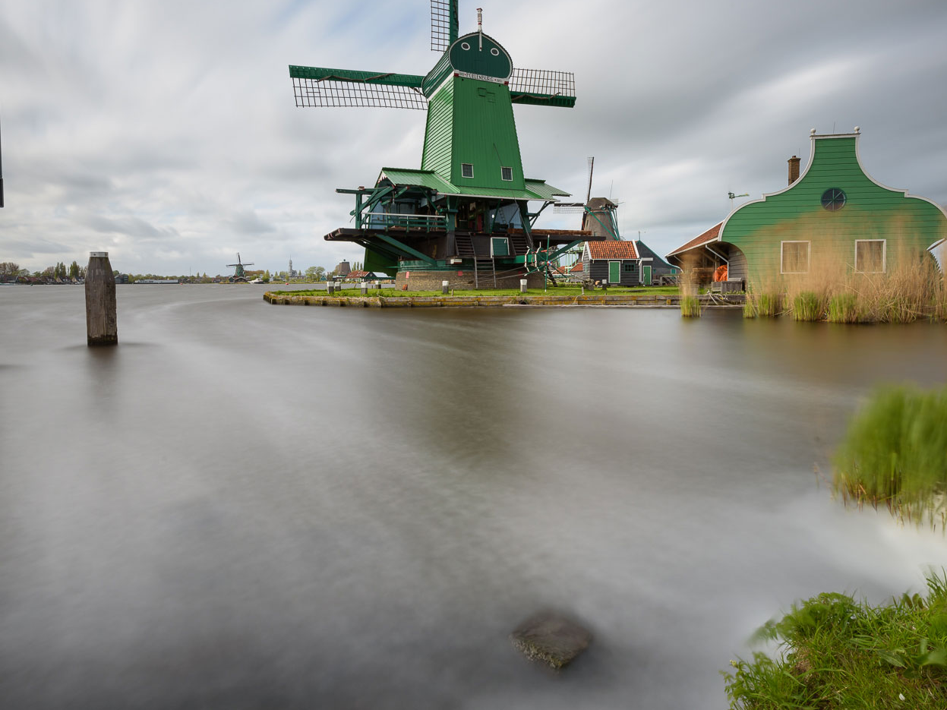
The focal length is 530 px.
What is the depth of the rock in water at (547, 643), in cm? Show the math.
Endpoints: (529, 657), (576, 618)
True size ≈ 21.5 cm
Apparent size = √((576 − 529)² + (657 − 618)²) = 61 px
Depth = focal length × true size ÷ apparent size = 530 × 21.5 ÷ 61 = 186.8 cm
